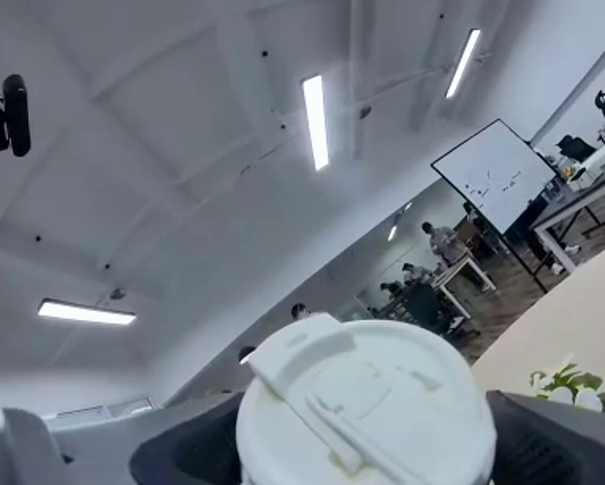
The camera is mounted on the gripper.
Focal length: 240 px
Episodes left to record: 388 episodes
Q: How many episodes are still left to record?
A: There are 388 episodes left to record.
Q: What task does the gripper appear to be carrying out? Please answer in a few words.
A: Grasping or handling a lidded cup
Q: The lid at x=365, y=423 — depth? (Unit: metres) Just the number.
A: 0.05
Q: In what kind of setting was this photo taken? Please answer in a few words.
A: A large indoor office or workshop
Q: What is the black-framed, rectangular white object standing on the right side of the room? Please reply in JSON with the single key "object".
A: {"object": "whiteboard"}
